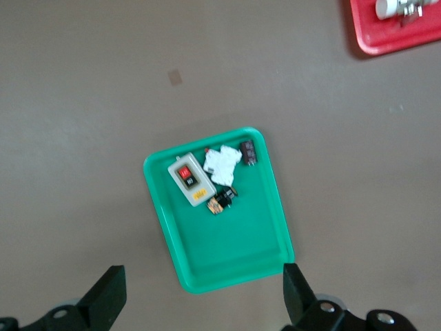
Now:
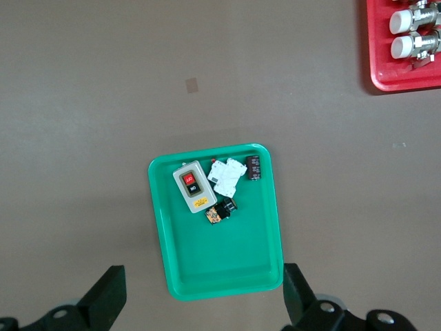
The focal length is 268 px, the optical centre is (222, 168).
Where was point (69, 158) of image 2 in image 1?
[64, 168]
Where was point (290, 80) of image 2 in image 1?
[274, 57]
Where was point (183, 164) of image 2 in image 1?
[177, 158]
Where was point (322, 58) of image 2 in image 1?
[305, 30]
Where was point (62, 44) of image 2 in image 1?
[39, 54]
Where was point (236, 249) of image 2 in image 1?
[243, 237]
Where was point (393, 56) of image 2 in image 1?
[379, 17]
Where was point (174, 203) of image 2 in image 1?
[174, 199]
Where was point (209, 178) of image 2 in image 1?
[204, 169]
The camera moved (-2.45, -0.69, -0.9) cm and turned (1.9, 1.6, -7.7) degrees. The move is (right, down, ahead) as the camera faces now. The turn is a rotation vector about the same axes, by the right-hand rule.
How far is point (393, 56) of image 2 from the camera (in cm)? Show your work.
Same point in image 1: (379, 17)
Lens distortion: small
With the camera's turn undone = (379, 17) rotated by (-1.9, -1.6, 7.7) degrees = (384, 52)
Disparity in x = 384 - 393 = -9 px, too small to triangulate
Depth ≈ 54.7 cm
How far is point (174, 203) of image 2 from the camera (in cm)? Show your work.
Same point in image 1: (174, 199)
Lens distortion: small
With the camera's turn undone = (174, 199) rotated by (-1.9, -1.6, 7.7) degrees = (162, 201)
Disparity in x = 162 - 174 = -12 px
Pixels from centre = 162 - 222 = -60 px
Depth = (focal length × move right - pixels from centre × move ahead) / disparity = (268 × (-2.45) - (-60) × (-0.9)) / (-12) = (-656.6 - 54) / (-12) = -710.6 / (-12) = 59.2 cm
